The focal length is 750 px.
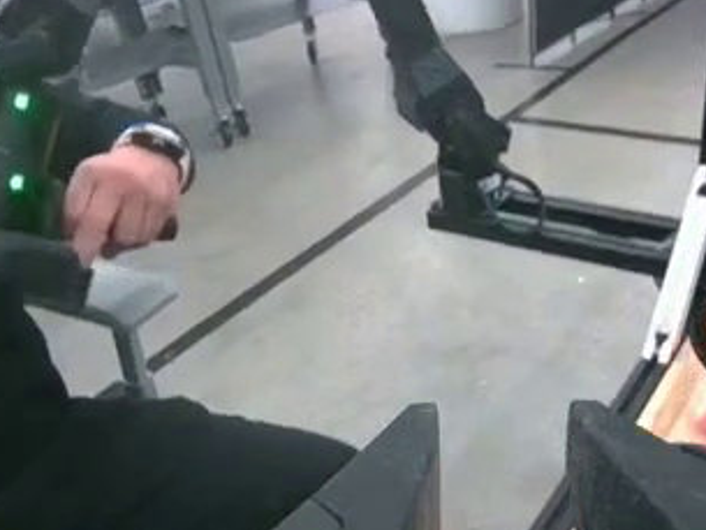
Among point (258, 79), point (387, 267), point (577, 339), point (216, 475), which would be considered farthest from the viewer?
point (258, 79)

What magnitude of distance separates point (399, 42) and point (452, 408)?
1242 mm

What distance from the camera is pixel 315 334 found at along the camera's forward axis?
2.135 meters

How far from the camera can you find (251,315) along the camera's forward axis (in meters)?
2.263

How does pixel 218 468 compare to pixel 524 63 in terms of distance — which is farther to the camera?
pixel 524 63

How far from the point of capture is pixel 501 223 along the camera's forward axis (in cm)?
73.0

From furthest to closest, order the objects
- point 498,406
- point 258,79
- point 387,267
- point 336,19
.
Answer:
1. point 336,19
2. point 258,79
3. point 387,267
4. point 498,406

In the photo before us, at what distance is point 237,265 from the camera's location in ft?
8.418

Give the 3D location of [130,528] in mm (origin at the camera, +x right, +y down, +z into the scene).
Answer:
(-226, 272, 785)

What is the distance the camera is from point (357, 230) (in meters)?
2.634

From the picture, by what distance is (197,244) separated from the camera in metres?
2.733

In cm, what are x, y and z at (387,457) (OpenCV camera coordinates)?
(0.4, 2.2, 8.5)

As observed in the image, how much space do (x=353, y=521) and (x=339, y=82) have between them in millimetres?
4210

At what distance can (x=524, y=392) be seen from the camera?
5.816 feet

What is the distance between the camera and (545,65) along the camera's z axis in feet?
12.827

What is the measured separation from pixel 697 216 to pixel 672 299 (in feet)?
0.219

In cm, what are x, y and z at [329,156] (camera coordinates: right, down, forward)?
(-8.8, -46.3, 327.0)

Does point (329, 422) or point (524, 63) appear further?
point (524, 63)

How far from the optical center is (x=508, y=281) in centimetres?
220.4

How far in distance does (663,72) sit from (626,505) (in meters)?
3.930

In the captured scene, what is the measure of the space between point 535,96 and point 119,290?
2.859 m

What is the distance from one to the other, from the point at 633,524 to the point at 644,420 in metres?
0.444

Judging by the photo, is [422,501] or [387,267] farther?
[387,267]
